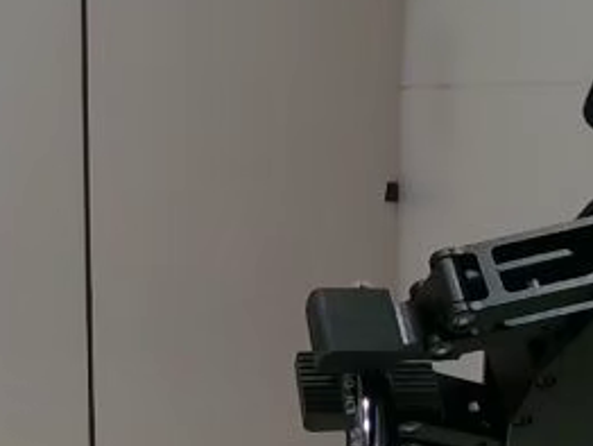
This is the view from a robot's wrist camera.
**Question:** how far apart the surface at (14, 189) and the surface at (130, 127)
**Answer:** about 9.1cm

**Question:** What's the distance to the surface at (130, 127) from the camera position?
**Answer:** about 53.0cm

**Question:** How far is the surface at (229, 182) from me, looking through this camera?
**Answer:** about 61.7cm

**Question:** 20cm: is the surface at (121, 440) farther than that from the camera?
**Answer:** yep

